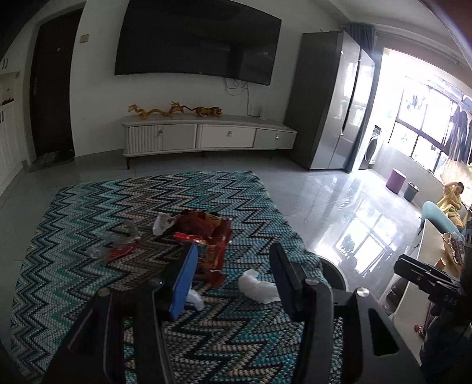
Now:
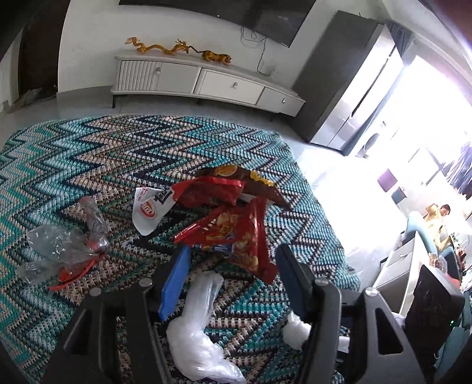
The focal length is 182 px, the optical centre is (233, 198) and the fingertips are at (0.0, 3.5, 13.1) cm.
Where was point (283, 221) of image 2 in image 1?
[251, 240]
